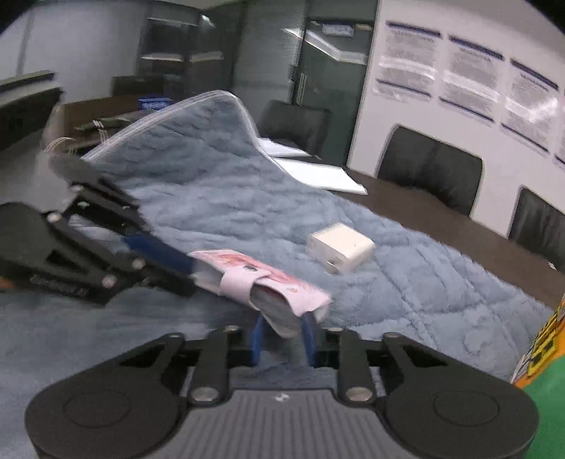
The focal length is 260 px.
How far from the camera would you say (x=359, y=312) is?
0.196 metres

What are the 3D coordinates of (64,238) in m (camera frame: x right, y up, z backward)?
(-0.113, 0.008, -0.102)

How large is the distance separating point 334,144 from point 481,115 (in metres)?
1.623

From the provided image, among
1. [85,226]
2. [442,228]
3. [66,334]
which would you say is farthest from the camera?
[442,228]

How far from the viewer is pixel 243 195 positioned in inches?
13.59

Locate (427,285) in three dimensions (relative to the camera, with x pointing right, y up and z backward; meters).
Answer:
(0.149, -0.031, -0.237)

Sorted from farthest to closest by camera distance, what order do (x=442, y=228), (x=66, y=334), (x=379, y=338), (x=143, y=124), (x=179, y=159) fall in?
(x=442, y=228)
(x=179, y=159)
(x=143, y=124)
(x=379, y=338)
(x=66, y=334)

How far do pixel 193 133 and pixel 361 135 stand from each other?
2.509 m

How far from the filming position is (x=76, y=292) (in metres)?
0.100

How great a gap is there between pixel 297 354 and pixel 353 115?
2823 mm

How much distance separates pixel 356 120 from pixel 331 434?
9.453 ft

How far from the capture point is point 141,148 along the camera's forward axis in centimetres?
32.3

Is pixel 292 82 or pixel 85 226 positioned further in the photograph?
pixel 292 82

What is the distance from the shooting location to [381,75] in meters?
2.044

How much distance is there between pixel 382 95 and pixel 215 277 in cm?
274.4

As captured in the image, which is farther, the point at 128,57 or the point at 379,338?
the point at 128,57

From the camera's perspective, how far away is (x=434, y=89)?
5.921 ft

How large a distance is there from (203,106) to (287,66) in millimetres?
2989

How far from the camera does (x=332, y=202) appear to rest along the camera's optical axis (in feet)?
1.235

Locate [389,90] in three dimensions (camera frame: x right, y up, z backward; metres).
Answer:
(1.071, 1.627, -2.069)

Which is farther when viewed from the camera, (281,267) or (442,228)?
(442,228)

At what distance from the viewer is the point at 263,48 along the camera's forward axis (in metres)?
2.631

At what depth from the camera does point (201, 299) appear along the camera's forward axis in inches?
7.05
